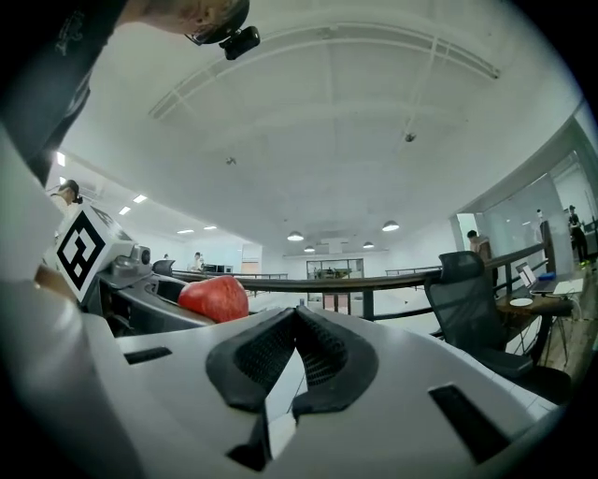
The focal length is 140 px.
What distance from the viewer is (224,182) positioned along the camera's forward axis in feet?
10.562

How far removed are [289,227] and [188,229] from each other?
470.6 centimetres

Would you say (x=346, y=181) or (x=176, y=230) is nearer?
(x=346, y=181)

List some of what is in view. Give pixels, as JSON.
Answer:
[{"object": "apple", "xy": [214, 298]}]

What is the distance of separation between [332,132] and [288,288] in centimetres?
276.8

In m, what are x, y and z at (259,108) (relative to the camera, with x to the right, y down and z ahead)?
(-0.645, -2.071, 1.795)

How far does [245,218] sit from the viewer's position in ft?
14.502

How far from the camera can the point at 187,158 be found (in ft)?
7.736

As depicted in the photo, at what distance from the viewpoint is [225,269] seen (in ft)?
13.187

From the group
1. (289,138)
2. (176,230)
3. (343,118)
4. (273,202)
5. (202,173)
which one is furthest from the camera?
(176,230)

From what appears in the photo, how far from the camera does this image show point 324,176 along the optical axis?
338.3 centimetres

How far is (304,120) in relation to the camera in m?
2.040

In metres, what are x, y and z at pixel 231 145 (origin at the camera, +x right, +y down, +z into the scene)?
(-1.351, -1.809, 2.381)

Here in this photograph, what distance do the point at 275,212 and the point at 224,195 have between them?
181.0 centimetres

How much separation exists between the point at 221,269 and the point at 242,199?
2.241 meters

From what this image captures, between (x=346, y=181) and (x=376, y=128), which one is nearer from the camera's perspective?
(x=376, y=128)

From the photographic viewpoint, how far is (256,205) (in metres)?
4.309

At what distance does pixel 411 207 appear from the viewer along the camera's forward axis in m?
3.727
